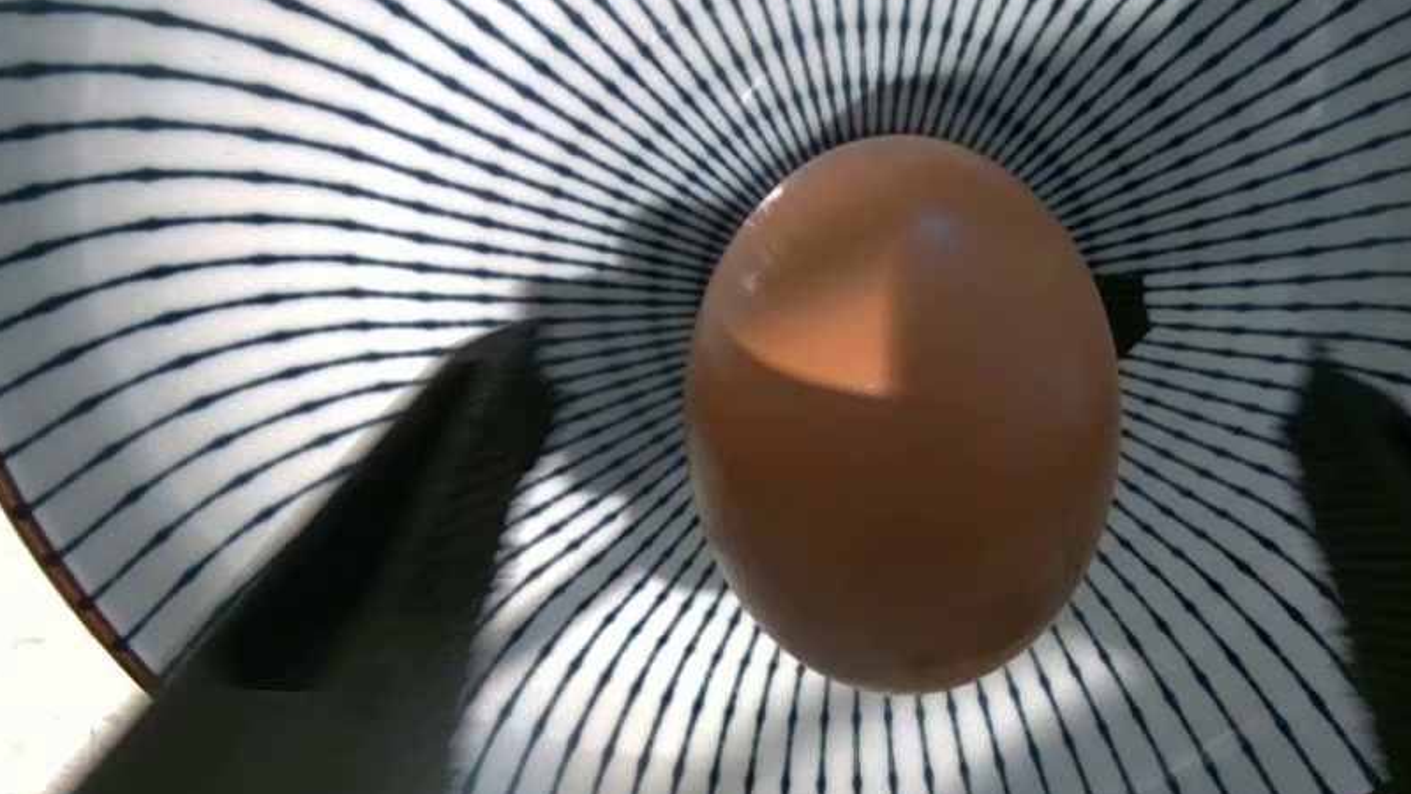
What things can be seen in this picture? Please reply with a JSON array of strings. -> ["brown egg", "white bowl with dark blue lines", "dark gripper fingers", "white surface"]
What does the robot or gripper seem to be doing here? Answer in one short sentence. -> It seems to be picking up an egg from a bowl or placing it there.
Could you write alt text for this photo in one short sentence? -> A brown egg between dark gripper fingers over a white bowl with dark blue radiating lines.
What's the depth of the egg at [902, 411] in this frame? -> ~97 millimetres
